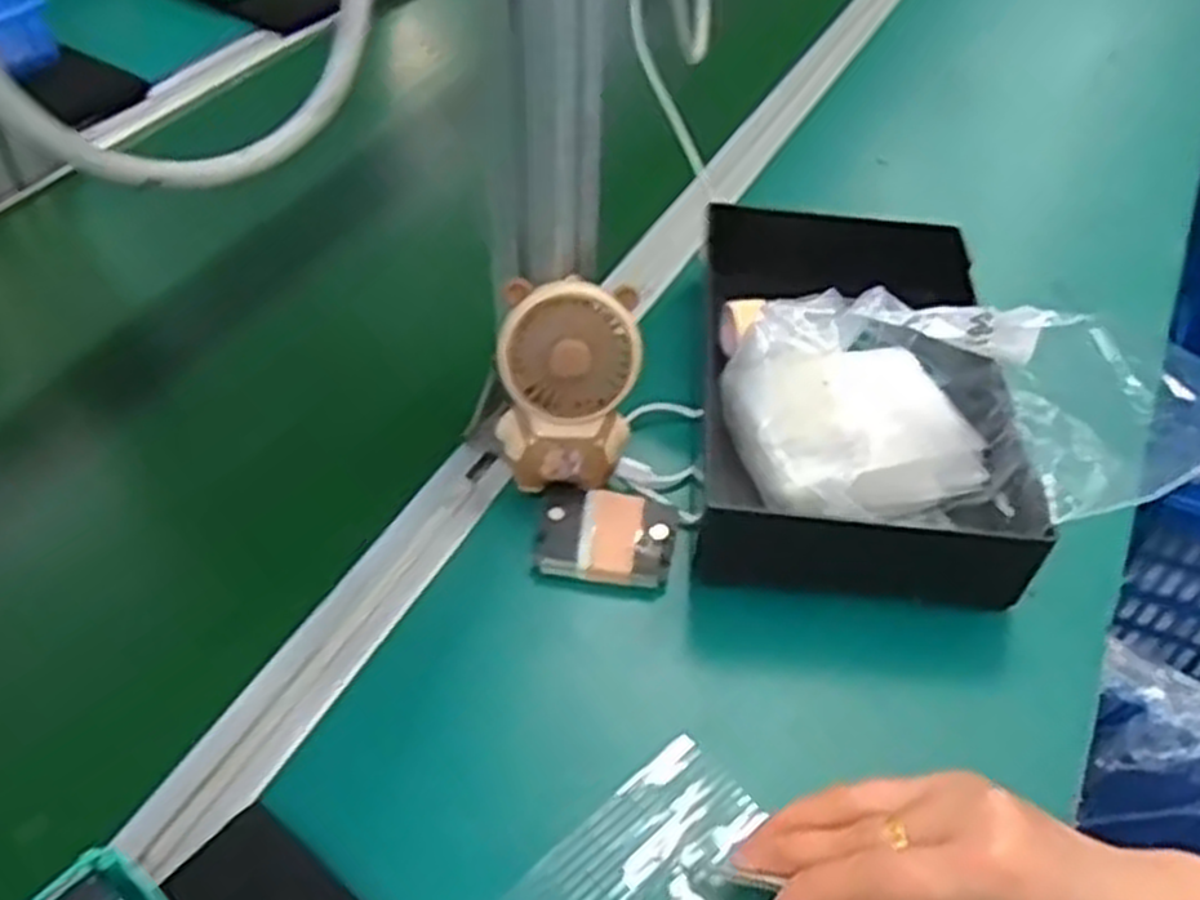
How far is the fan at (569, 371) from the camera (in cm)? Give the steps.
Edge pixels: (569, 276), (569, 483)
Actual span ≈ 10.7 cm
Span in pixels = 483 - 276 = 207 px
Focal length ≈ 1010 px
Depth = focal length × actual span / span in pixels = 1010 × 10.7 / 207 = 52.2 cm
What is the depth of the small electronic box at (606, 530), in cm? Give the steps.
Edge pixels: (539, 526), (674, 549)
Actual span ≈ 7.0 cm
Span in pixels = √((674 - 539)² + (549 - 526)²) = 137 px
Depth = focal length × actual span / span in pixels = 1010 × 7.0 / 137 = 51.6 cm
